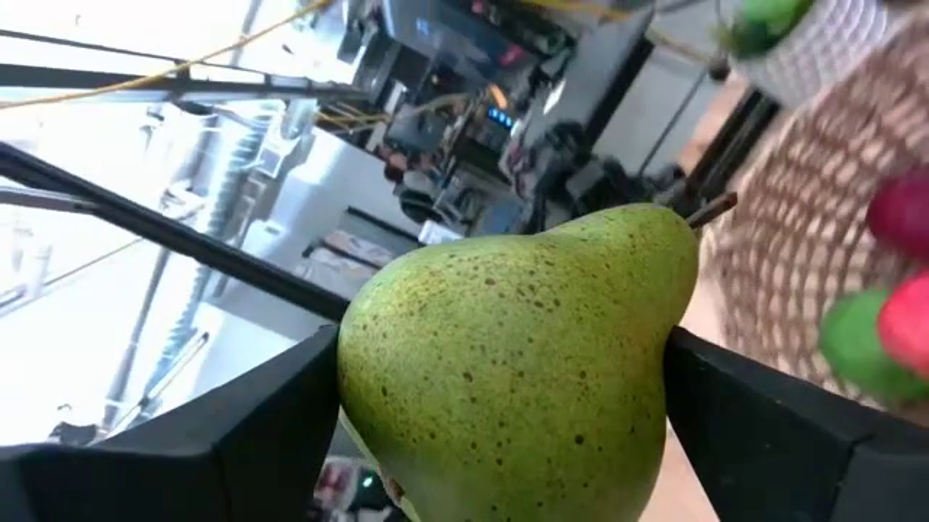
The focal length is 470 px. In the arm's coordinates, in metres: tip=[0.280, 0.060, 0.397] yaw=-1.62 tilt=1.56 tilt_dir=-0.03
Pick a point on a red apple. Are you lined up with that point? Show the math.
Red apple: pixel (905, 312)
Spot straight below the gripper: (506, 343)
Offset right in the image ≈ 0.057 m
Offset up in the image ≈ 0.169 m
Image right, in the arm's axes = (cos(yaw), sin(yaw)) = (cos(-1.62), sin(-1.62)) = (-0.049, -0.999)
Image up, in the arm's axes = (-sin(yaw), cos(yaw)) = (0.999, -0.049)
Move = offset right · image right + offset up · image up = 0.057 · (-0.049, -0.999) + 0.169 · (0.999, -0.049) = (0.166, -0.065) m
Goal = tip + move = (0.280, 0.060) + (0.166, -0.065) = (0.446, -0.005) m
Length of the move = √(0.166² + (-0.065)²) = 0.178 m
Lined up (within 0.02 m)? 0.178 ≥ 0.02, so no
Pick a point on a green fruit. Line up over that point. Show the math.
Green fruit: pixel (504, 332)
Spot straight below the gripper: (506, 343)
Offset right in the image ≈ 0.012 m
Offset up in the image ≈ -0.022 m, after correcting for the viewing angle (in raw pixels, the point is above the landing spot)
Image right, in the arm's axes = (cos(yaw), sin(yaw)) = (cos(-1.62), sin(-1.62)) = (-0.049, -0.999)
Image up, in the arm's axes = (-sin(yaw), cos(yaw)) = (0.999, -0.049)
Move = offset right · image right + offset up · image up = 0.012 · (-0.049, -0.999) + (-0.022) · (0.999, -0.049) = (-0.023, -0.011) m
Goal = tip + move = (0.280, 0.060) + (-0.023, -0.011) = (0.257, 0.049) m
Length of the move = √((-0.023)² + (-0.011)²) = 0.025 m
Lined up to begin with (within 0.02 m)? 0.025 ≥ 0.02, so no
